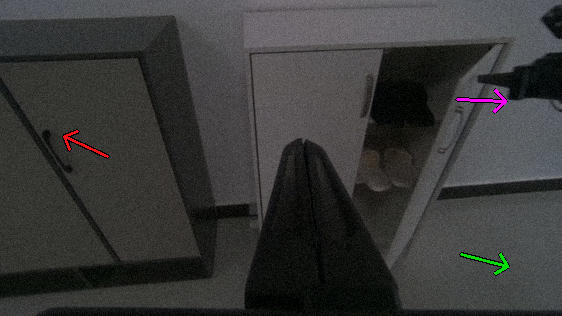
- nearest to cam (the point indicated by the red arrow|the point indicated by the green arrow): the point indicated by the red arrow
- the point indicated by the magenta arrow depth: 38 in
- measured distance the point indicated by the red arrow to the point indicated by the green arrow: 54 in
